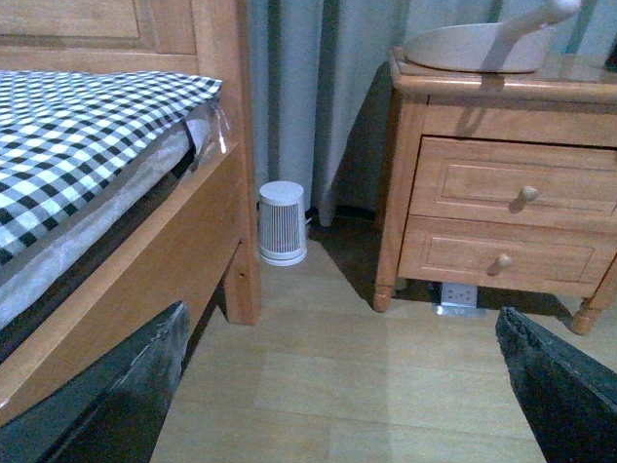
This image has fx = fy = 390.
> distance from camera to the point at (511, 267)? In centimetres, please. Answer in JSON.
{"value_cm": 75}
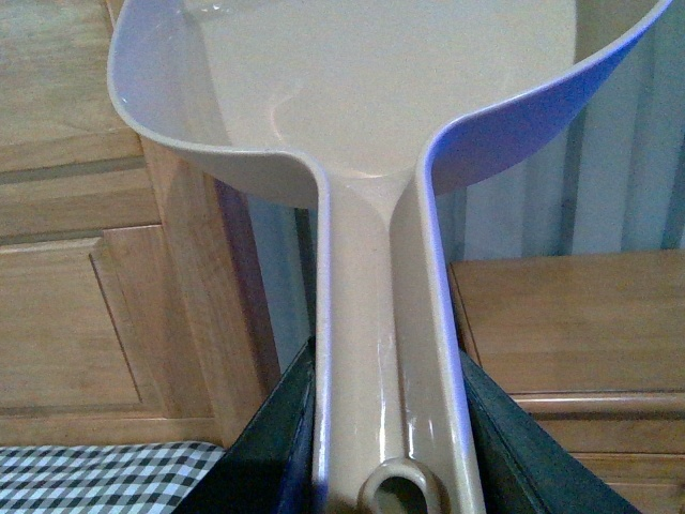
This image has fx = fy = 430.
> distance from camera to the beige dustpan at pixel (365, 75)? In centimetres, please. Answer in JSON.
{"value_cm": 19}
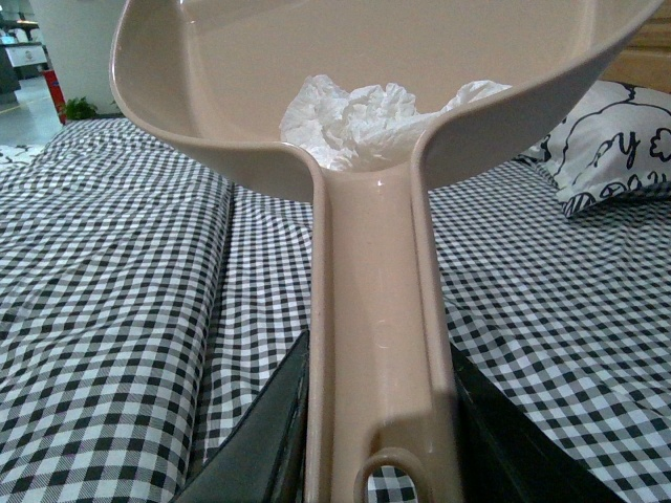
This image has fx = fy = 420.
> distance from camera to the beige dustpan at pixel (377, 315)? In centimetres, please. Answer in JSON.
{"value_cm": 9}
